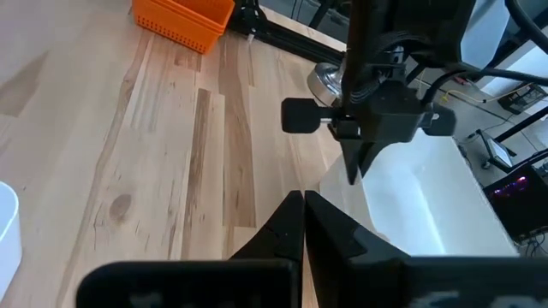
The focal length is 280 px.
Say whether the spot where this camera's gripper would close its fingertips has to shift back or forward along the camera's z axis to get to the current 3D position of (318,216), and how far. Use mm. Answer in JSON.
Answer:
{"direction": "back", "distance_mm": 29}

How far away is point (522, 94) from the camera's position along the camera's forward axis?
388.3 centimetres

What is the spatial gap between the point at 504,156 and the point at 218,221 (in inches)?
140.22

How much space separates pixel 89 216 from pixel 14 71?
20.8cm

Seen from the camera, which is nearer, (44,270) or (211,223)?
(44,270)

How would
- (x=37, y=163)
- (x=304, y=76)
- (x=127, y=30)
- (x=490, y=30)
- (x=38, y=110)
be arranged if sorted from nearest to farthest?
1. (x=490, y=30)
2. (x=37, y=163)
3. (x=38, y=110)
4. (x=127, y=30)
5. (x=304, y=76)

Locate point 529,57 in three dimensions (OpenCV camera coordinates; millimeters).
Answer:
(3289, -1262, 3599)

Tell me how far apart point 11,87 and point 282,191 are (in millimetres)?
342

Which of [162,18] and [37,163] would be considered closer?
[37,163]

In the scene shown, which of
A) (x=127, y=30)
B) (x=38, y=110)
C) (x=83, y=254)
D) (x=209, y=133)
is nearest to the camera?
(x=83, y=254)

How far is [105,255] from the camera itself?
254 millimetres

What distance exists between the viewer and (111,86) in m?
0.370

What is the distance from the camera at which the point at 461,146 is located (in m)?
2.874

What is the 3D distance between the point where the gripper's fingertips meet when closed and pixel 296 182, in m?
0.314

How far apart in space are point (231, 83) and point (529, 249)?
286.4cm

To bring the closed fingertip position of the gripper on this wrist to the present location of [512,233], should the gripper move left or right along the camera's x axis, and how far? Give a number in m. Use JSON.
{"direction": "right", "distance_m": 1.834}

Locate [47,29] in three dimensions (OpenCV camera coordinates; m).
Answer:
(-0.319, -0.171, 0.376)

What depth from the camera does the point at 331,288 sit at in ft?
0.226

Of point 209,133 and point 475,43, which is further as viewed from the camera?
point 209,133

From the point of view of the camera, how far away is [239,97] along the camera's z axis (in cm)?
47.8

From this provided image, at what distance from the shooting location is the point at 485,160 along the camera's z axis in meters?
2.931

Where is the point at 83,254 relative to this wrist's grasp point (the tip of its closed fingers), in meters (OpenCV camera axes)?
(-0.187, 0.072, 0.137)

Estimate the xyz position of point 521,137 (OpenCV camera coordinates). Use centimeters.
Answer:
(311.3, -21.0, 350.9)

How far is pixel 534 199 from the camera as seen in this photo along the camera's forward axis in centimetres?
211.2

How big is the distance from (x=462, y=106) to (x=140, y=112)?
418.7 cm

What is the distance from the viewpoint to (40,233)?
0.241 m

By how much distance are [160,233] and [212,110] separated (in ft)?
0.683
